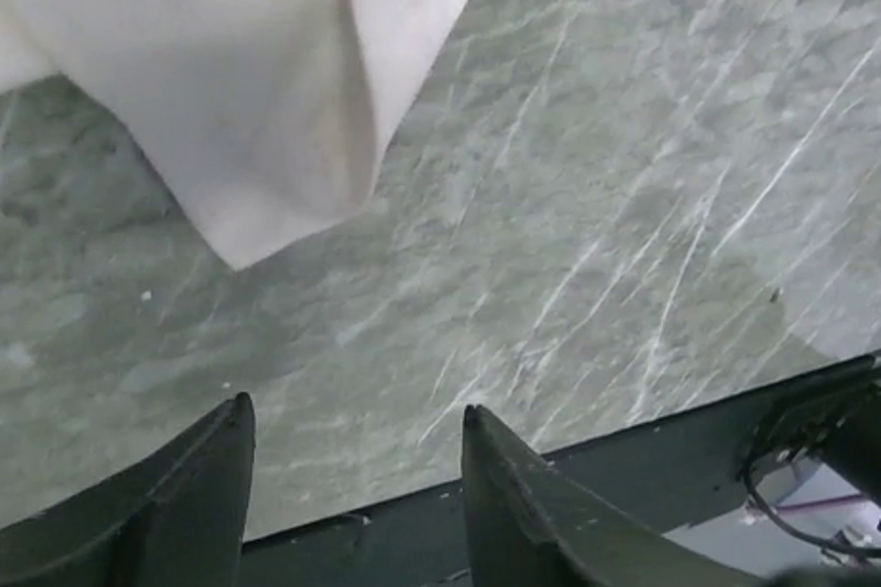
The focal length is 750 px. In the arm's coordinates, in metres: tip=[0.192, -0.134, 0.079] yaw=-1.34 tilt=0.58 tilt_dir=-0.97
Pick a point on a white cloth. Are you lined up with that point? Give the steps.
White cloth: at (257, 14)
Spot straight below the gripper: (223, 246)
Gap right in the picture ≈ 0.014 m
Gap up in the picture ≈ 0.058 m
Picture right, in the arm's axes = (cos(yaw), sin(yaw)) = (cos(-1.34), sin(-1.34)) = (0.229, -0.973)
Picture up, in the arm's axes = (-sin(yaw), cos(yaw)) = (0.973, 0.229)
Move = gap right × picture right + gap up × picture up = 0.014 × (0.229, -0.973) + 0.058 × (0.973, 0.229) = (0.060, 0.000) m
Goal = tip + move = (0.192, -0.134) + (0.060, 0.000) = (0.252, -0.134) m
Distance to move = √(0.060² + 0.000²) = 0.060 m
Lined up (within 0.02 m)? 0.060 ≥ 0.02, so no
